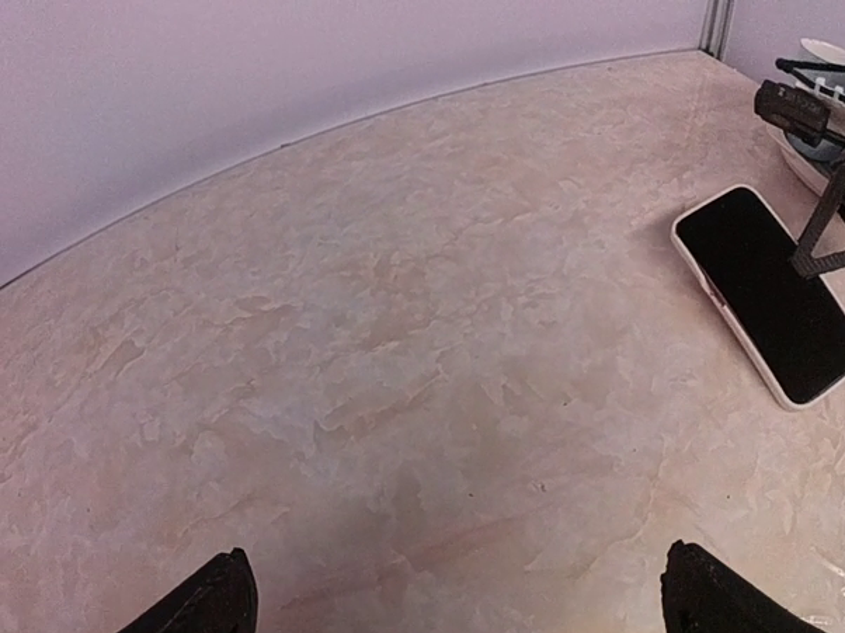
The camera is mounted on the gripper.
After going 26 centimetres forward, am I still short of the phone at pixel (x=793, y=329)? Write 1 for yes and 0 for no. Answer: 0
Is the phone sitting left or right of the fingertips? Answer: right
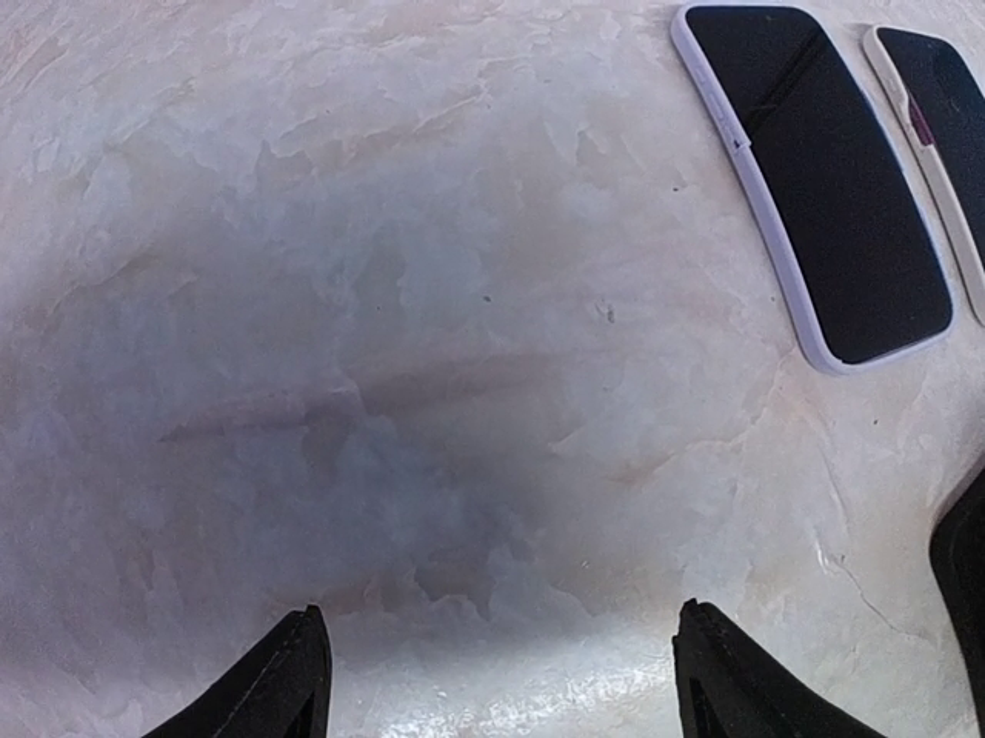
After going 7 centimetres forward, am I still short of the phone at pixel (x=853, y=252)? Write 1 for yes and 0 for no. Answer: 1
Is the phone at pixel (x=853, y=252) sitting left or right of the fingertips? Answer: right
